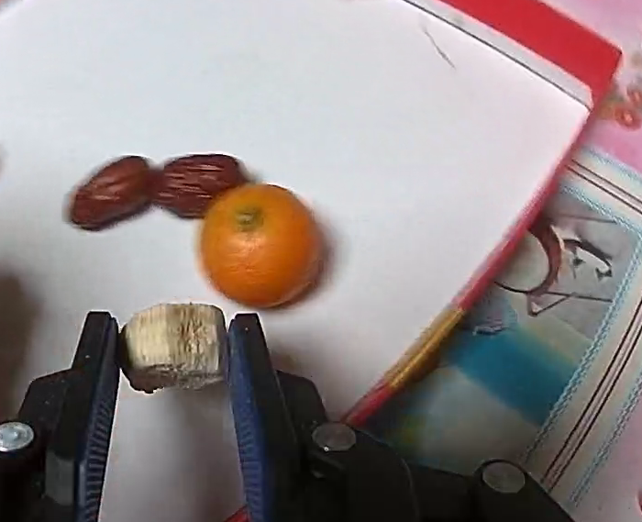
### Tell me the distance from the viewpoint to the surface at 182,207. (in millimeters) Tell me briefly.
The camera sees the surface at 182,207 at a depth of 160 millimeters.

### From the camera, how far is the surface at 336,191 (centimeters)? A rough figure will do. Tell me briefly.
In camera coordinates, the surface at 336,191 has a depth of 17 centimeters.

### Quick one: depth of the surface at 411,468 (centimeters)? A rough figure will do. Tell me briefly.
In camera coordinates, the surface at 411,468 has a depth of 8 centimeters.

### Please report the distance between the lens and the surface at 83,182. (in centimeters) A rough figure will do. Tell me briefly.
The surface at 83,182 is at a depth of 16 centimeters.

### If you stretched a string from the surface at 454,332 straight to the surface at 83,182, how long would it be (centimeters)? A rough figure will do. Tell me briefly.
From the surface at 454,332 to the surface at 83,182 it is 12 centimeters.

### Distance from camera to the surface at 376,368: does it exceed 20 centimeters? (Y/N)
N

